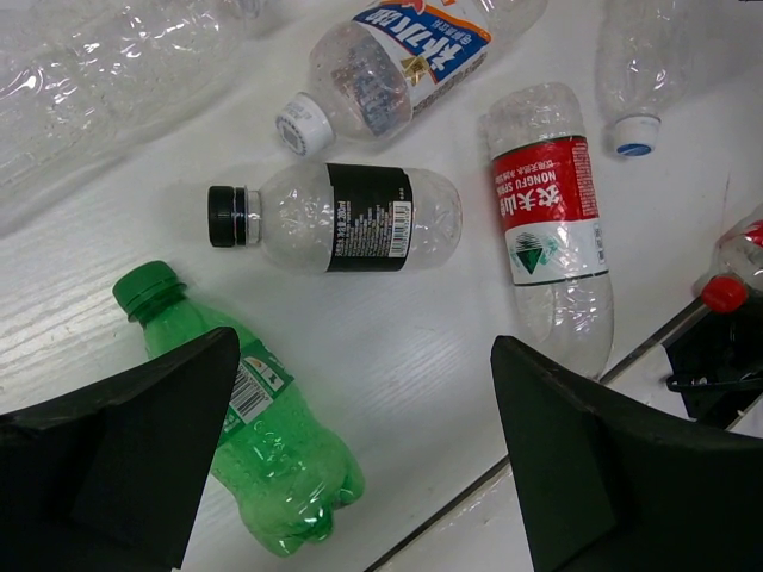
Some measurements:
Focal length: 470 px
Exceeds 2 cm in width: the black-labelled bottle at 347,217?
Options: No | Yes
Yes
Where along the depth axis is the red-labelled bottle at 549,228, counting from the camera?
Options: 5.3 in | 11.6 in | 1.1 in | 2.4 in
11.6 in
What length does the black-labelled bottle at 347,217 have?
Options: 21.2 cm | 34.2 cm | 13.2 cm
13.2 cm
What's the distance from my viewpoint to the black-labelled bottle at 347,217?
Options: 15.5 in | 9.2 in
9.2 in
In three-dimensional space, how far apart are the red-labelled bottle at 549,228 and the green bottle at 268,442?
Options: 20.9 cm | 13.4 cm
20.9 cm
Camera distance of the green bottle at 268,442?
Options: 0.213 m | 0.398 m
0.213 m
